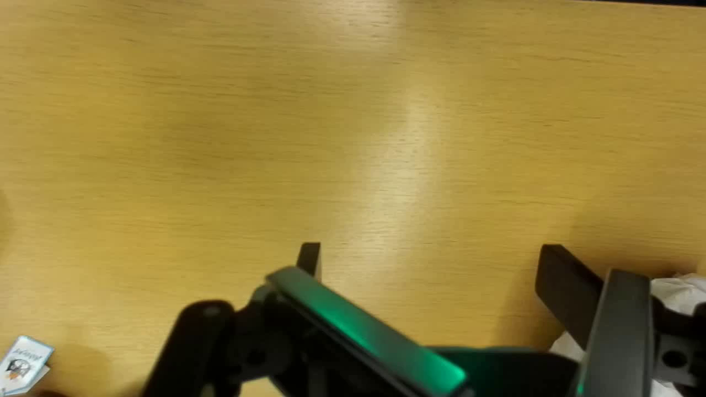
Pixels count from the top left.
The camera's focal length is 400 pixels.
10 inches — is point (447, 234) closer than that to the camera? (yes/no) No.
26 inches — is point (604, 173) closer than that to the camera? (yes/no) Yes.
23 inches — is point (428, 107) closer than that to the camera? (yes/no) Yes.
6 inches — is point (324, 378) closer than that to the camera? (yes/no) Yes.
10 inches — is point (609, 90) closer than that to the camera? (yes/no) No.
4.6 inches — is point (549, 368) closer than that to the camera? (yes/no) Yes.
